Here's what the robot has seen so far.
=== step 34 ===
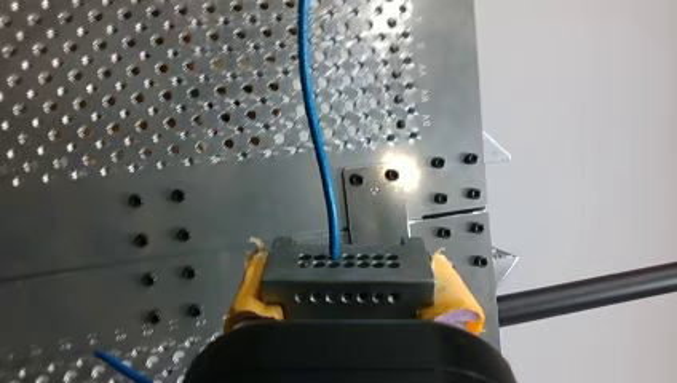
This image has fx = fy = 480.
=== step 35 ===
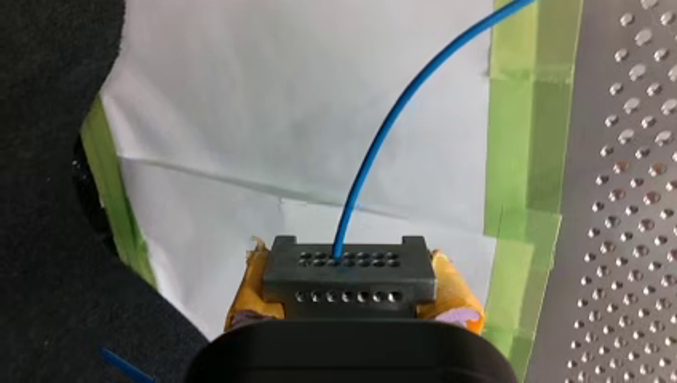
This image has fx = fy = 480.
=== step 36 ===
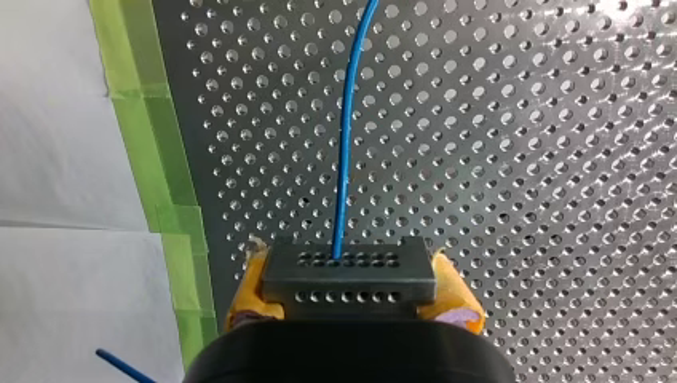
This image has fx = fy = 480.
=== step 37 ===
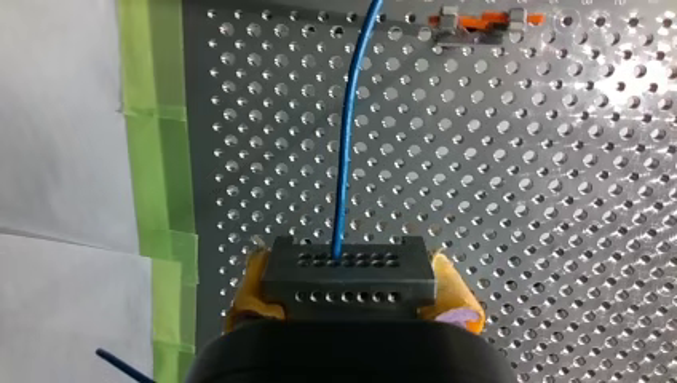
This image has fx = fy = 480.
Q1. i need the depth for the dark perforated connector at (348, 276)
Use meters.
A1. approximately 0.115 metres

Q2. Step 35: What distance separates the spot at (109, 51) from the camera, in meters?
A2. approximately 0.429 metres

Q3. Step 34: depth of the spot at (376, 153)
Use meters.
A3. approximately 0.394 metres

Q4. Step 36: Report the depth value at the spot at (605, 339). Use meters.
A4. approximately 0.416 metres

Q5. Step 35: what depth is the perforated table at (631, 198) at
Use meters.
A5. approximately 0.315 metres

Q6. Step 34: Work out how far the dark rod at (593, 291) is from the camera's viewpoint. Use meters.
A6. approximately 0.479 metres

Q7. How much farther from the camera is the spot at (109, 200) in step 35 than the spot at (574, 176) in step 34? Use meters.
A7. 0.085 metres

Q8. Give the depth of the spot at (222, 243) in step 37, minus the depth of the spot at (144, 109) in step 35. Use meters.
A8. -0.065 metres

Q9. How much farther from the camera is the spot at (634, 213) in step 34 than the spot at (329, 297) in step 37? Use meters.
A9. 0.357 metres

